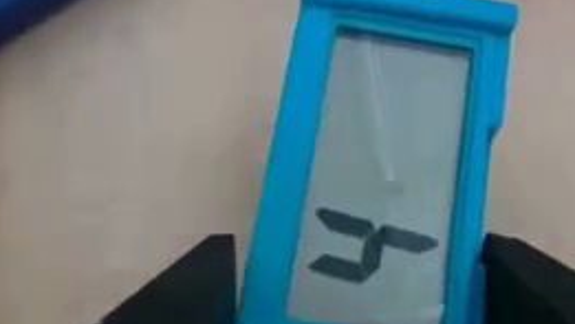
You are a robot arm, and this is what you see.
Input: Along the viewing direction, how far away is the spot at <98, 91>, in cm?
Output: Approximately 15.3 centimetres.
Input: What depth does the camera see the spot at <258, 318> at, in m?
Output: Approximately 0.094 metres.
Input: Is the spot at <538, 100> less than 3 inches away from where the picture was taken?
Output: Nope.
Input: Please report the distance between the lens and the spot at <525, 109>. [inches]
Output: Approximately 6.9 inches.
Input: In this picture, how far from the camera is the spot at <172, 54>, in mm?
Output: Approximately 159 millimetres.
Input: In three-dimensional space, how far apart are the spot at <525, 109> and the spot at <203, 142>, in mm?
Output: Approximately 79 millimetres.
